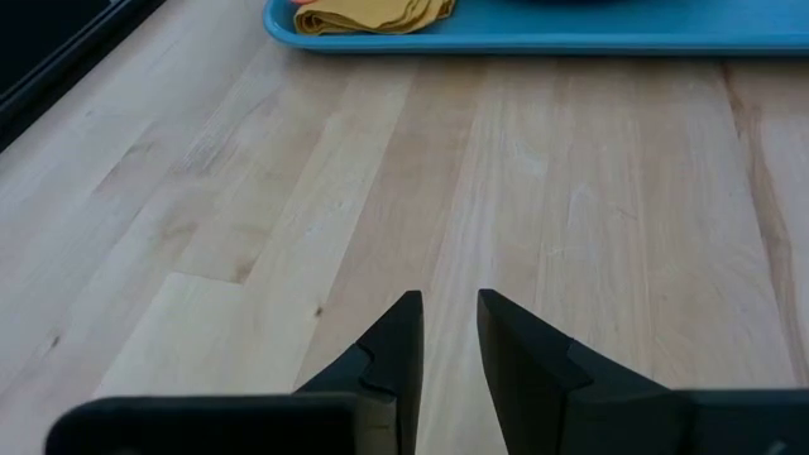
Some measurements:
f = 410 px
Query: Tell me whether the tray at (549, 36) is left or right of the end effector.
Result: right
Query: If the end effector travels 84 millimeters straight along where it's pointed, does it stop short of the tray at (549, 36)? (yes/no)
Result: yes
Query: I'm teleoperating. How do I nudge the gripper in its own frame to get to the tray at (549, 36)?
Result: 77 millimeters right / 84 millimeters up / 182 millimeters forward
